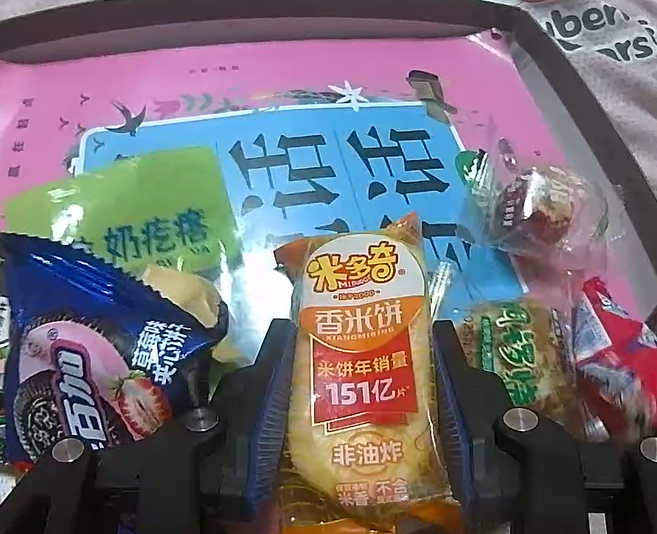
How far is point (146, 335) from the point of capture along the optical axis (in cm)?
9.4

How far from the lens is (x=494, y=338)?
0.129 metres

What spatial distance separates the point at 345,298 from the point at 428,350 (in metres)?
0.025

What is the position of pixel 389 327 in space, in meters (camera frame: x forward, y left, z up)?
(0.113, -0.015, -0.015)

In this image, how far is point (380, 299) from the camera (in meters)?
0.118

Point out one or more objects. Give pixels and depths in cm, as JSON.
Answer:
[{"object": "orange rice-cracker packet", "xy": [365, 375], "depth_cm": 10.7}, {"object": "glossy pink tray liner", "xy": [257, 279], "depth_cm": 15.5}]

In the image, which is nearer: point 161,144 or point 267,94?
point 161,144

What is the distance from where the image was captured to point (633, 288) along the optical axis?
0.583ft

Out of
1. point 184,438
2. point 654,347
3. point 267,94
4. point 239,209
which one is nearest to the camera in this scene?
point 184,438

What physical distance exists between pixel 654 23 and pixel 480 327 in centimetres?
36.6

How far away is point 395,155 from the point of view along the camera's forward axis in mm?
189

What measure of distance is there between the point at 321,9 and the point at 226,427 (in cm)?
20.2

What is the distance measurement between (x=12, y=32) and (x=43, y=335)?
0.170 metres

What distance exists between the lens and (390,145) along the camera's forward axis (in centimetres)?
19.1

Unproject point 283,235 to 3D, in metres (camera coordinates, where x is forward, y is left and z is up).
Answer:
(0.164, 0.016, 0.011)

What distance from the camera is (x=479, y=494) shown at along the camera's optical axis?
2.63 inches

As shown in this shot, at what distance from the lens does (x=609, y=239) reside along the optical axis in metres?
0.190

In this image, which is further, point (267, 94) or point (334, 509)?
point (267, 94)
